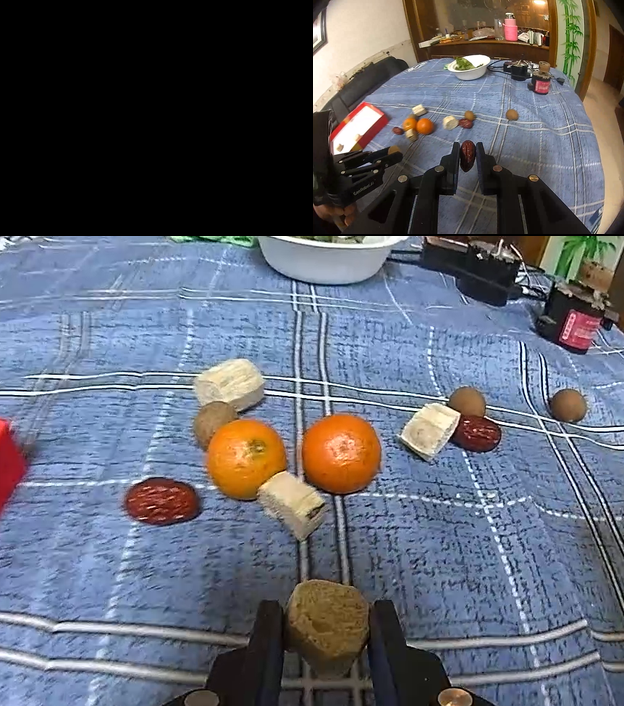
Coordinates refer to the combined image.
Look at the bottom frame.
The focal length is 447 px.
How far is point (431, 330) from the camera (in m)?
0.275
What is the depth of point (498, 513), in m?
0.200
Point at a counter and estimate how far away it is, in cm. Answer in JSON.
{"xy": [530, 568], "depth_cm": 17.9}
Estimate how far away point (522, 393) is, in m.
0.280
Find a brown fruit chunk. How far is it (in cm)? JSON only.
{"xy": [327, 634], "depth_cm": 10.9}
